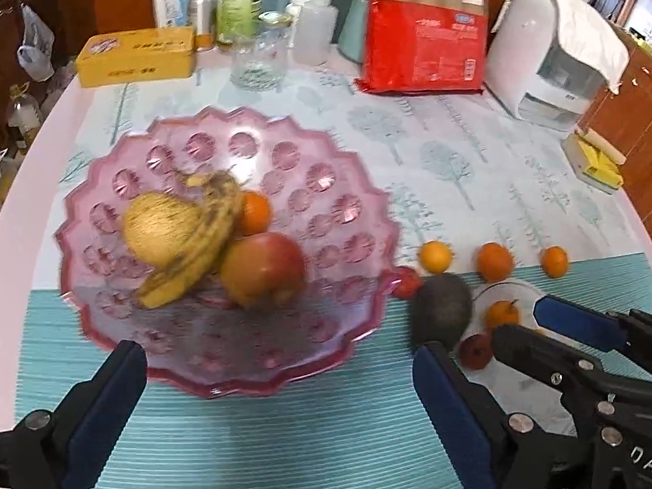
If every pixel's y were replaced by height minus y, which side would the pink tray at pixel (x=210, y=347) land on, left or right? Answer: Left.
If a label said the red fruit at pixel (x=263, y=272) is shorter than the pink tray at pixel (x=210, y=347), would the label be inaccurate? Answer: No.
